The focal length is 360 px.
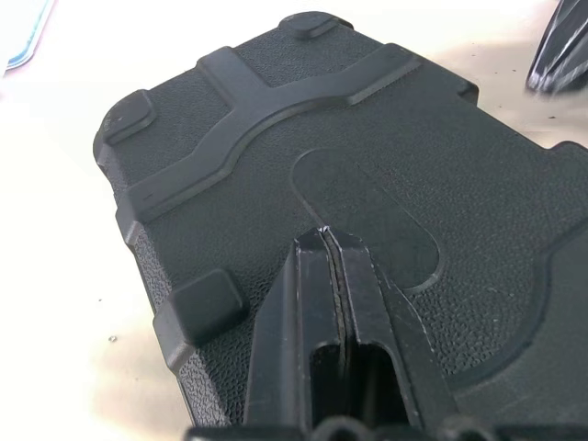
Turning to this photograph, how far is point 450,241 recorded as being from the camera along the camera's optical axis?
0.10 metres

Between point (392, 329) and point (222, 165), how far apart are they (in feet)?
0.30

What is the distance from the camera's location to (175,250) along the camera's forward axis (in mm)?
120

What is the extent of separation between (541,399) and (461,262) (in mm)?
37

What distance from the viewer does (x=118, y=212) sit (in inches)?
5.37

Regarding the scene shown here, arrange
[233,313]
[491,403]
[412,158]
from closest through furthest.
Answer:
[491,403], [233,313], [412,158]

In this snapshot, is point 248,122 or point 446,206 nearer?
point 446,206

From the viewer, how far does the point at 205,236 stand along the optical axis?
121mm

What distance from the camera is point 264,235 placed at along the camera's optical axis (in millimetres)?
116

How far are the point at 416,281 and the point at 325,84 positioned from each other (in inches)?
3.53

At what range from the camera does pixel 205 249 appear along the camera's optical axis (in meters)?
0.12

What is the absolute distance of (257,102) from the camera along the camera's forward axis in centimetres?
15.1

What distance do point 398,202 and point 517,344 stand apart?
0.166ft

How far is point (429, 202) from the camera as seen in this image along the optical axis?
0.11m

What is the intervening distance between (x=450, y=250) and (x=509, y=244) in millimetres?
16

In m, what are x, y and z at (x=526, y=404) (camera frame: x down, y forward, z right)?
(0.041, 0.080, 0.052)

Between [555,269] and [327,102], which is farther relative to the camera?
[327,102]

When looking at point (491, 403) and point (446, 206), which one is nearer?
point (491, 403)

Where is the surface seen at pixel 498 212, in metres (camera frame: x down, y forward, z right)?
(-0.003, 0.107, 0.061)

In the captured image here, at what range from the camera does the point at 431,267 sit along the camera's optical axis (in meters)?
0.10

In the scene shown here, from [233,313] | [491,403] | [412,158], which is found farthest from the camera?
[412,158]

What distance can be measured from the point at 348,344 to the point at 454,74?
132 millimetres

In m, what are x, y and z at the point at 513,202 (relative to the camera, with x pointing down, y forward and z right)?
(-0.006, 0.108, 0.066)
